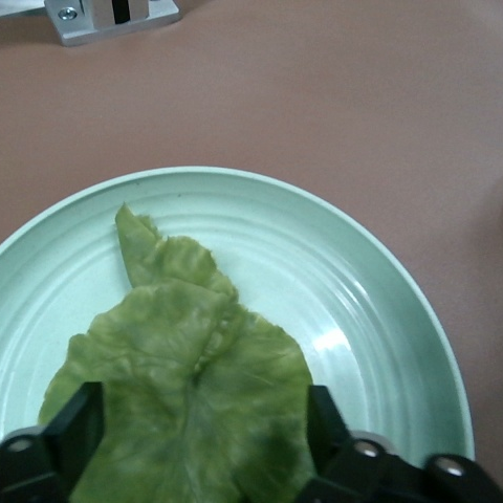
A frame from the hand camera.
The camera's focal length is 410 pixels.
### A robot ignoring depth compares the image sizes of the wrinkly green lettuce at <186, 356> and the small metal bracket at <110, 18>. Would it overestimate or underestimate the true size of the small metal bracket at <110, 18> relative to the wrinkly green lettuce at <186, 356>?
underestimate

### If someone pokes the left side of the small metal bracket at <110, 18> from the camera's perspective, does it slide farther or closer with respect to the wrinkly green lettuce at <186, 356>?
closer

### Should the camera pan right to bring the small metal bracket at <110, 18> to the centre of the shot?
no

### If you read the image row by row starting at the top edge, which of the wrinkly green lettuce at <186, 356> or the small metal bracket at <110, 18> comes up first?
the small metal bracket

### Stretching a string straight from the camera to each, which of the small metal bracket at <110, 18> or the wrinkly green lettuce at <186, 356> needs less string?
the wrinkly green lettuce

